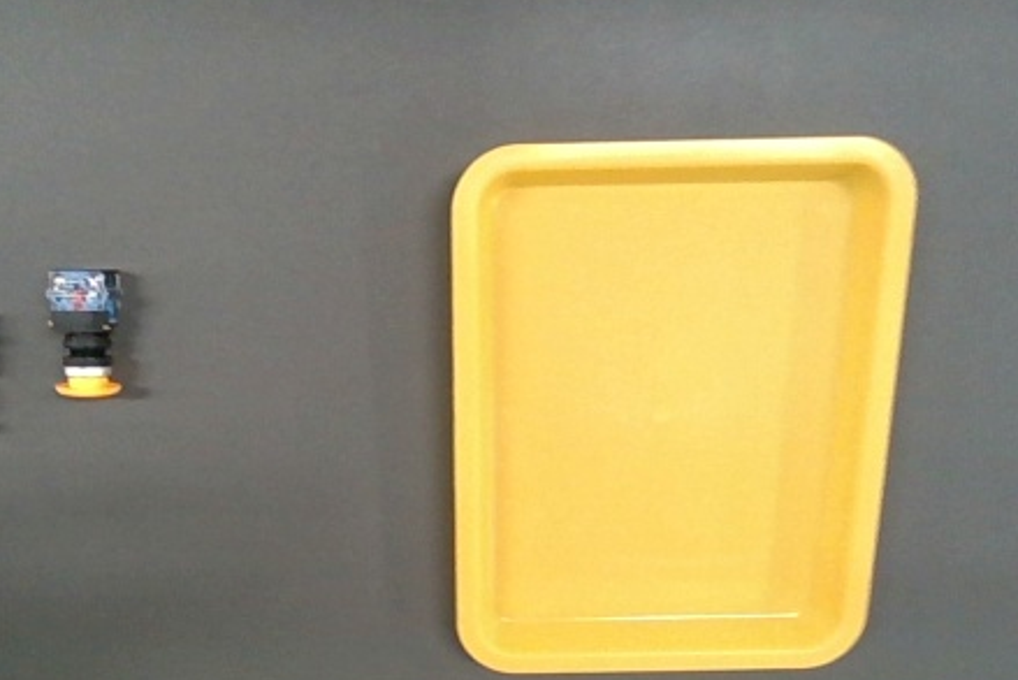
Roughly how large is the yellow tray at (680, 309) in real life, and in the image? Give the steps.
Real size ≈ 33.1 cm
Opposite edges: (682, 142), (690, 667)
Apparent size = √((690 − 682)² + (667 − 142)²) = 525 px
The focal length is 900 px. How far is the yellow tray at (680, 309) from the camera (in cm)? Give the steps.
Depth = focal length × real size / apparent size = 900 × 33.1 / 525 = 56.7 cm
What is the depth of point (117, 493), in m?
0.606
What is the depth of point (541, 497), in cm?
59.1
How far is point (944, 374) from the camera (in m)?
0.563
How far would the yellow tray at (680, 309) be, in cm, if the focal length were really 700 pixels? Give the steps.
Depth = focal length × real size / apparent size = 700 × 33.1 / 525 = 44.1 cm
